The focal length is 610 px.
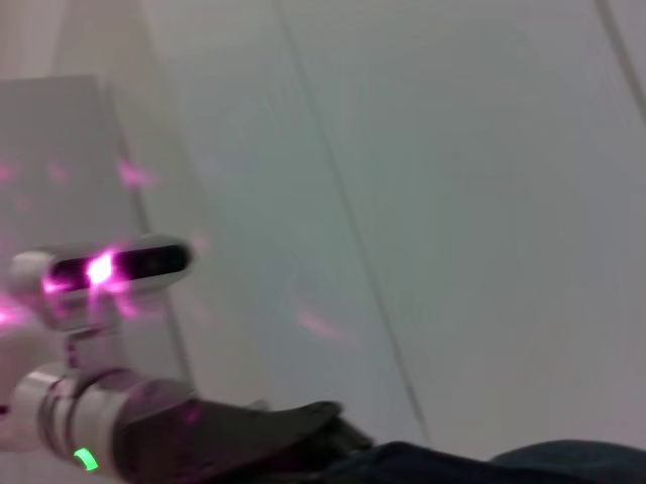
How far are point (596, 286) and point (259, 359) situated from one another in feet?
1.974

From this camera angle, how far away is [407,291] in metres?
0.675

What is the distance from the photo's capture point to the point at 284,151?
0.803 meters

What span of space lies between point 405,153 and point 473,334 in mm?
197

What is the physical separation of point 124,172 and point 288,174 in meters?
0.618

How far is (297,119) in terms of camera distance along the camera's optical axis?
0.765m

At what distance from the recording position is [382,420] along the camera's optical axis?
0.757m

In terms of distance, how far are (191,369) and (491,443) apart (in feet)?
2.480

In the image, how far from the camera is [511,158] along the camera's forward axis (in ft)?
1.756

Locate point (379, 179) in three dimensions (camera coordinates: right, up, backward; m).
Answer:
(0.054, 0.071, -0.672)

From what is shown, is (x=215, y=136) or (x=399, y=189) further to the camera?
(x=215, y=136)

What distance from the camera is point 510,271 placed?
0.562 meters

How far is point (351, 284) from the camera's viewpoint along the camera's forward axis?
0.751m

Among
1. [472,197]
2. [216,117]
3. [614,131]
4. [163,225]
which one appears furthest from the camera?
[163,225]

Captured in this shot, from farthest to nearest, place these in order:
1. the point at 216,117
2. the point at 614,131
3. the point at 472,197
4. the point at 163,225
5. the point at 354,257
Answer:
the point at 163,225
the point at 216,117
the point at 354,257
the point at 472,197
the point at 614,131

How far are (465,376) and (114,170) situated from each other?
38.96 inches

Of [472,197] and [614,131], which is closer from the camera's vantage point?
[614,131]

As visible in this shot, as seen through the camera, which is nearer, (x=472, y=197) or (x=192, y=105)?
(x=472, y=197)

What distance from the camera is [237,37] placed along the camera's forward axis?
32.52 inches

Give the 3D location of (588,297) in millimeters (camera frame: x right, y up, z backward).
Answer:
(214, -44, -510)

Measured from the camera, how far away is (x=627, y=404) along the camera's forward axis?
0.504 metres

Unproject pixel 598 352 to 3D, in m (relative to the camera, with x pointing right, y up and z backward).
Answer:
(0.224, -0.090, -0.514)

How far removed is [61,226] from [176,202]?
0.337 meters
